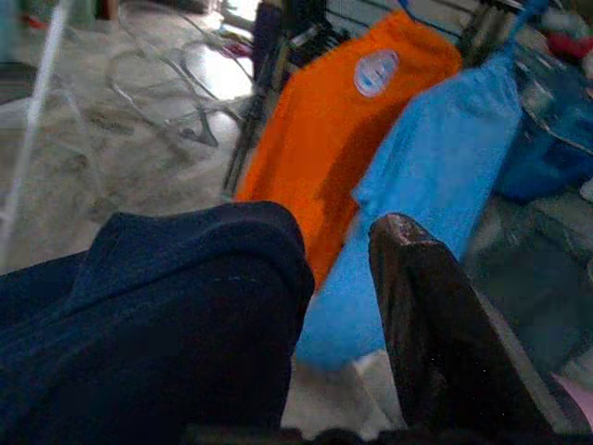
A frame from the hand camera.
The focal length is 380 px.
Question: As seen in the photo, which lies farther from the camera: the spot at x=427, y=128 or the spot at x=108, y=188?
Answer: the spot at x=108, y=188

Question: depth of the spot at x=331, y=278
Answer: 25.5 in

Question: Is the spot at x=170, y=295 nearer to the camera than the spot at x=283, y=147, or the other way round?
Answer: the spot at x=170, y=295

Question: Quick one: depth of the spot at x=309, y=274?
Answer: 4.9 in

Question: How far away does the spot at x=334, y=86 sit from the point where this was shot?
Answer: 22.6 in

